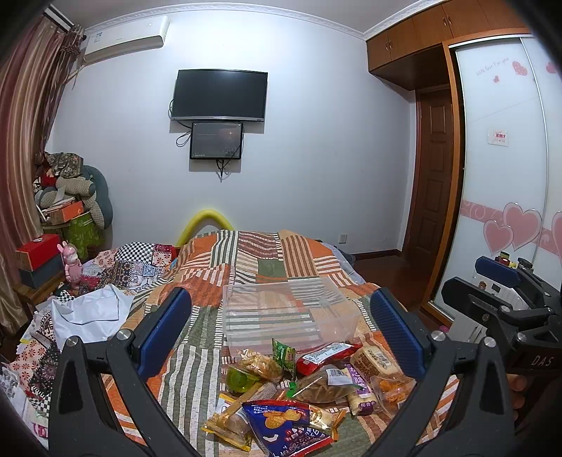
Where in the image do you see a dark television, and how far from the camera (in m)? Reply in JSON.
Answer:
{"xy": [220, 95], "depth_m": 1.367}

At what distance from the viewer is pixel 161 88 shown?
126.2 centimetres

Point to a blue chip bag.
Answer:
(285, 427)

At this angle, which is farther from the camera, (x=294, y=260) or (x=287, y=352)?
(x=294, y=260)

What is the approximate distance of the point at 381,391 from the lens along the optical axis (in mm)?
233

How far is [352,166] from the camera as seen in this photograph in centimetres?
191.3

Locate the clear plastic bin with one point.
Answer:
(286, 311)

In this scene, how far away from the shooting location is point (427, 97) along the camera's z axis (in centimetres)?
165.1

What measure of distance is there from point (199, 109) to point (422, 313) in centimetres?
225.1

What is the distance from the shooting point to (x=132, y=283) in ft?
2.780

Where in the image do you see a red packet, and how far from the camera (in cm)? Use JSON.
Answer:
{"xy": [325, 355], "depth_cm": 29.3}

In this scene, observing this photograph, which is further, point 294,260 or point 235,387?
point 294,260

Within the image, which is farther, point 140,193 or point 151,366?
point 140,193

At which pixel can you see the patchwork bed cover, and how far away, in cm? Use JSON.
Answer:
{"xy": [246, 260], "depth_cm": 79.4}

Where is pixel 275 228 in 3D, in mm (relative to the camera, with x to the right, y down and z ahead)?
(-53, 12, 1880)

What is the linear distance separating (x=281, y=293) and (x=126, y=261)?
0.894 m

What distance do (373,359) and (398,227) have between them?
2403mm

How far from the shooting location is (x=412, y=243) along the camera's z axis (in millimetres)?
2108

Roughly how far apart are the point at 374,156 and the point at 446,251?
1214 mm

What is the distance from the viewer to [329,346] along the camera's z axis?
1.056ft

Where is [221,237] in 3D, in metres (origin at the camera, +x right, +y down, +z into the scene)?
(-0.263, 0.046, 0.925)

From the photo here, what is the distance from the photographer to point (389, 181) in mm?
2085
